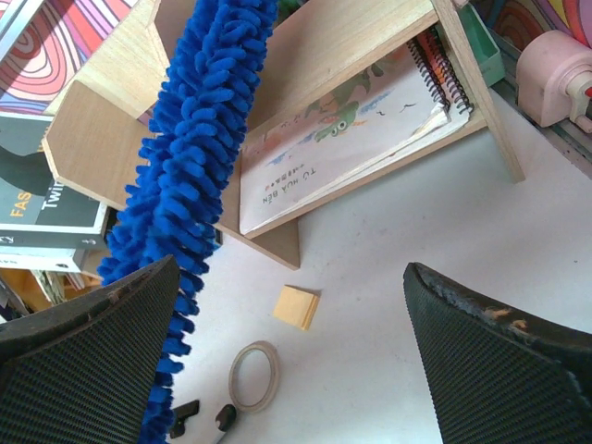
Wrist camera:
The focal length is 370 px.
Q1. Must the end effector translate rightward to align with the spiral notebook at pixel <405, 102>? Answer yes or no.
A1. yes

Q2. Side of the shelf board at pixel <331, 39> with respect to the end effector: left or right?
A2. right

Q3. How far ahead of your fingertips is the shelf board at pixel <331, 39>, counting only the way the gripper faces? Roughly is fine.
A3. around 25 cm

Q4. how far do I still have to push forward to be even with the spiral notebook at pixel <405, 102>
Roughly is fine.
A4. around 26 cm

